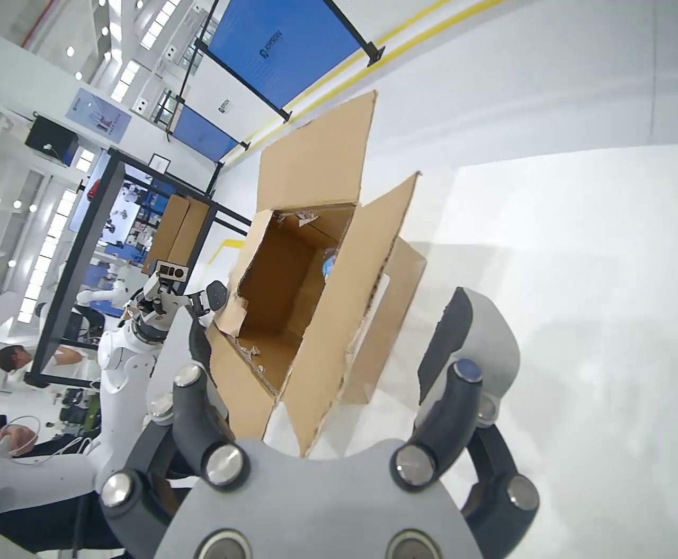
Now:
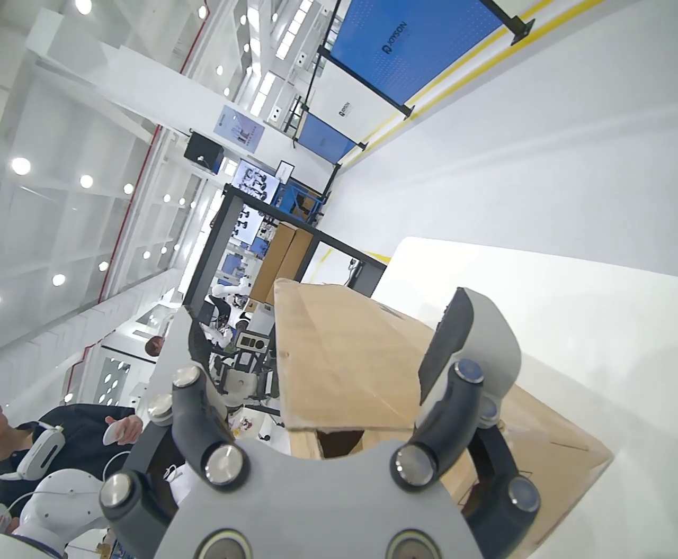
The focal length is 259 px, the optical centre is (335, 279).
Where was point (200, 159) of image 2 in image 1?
[47, 147]
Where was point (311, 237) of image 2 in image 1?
[207, 209]
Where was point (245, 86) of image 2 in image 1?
[102, 72]
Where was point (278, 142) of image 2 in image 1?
[149, 134]
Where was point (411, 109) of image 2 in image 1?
[289, 114]
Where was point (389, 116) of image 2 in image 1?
[269, 119]
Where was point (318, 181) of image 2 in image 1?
[199, 179]
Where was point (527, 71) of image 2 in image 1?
[379, 88]
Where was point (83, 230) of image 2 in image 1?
out of view
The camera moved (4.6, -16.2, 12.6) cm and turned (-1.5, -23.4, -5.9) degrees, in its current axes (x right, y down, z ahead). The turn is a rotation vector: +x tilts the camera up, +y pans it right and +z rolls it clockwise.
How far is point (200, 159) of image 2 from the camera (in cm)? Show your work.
Same point in image 1: (47, 147)
Lens distortion: too large to triangulate
Depth by eye: about 381.6 cm
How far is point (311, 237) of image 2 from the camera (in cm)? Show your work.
Same point in image 1: (207, 209)
Lens distortion: small
With the camera's turn undone = (207, 209) rotated by (1.5, 23.4, 5.9) degrees = (328, 202)
Parallax in y = 202 - 237 = -35 px
Pixels from centre = 202 - 279 = -77 px
Depth = (focal length * move down - pixels from centre * move ahead) / parallax = (259 * (-16.2) - (-77) * 12.6) / (-35) = (-4195.8 - (-970.2)) / (-35) = -3225.6 / (-35) = 92.2 cm
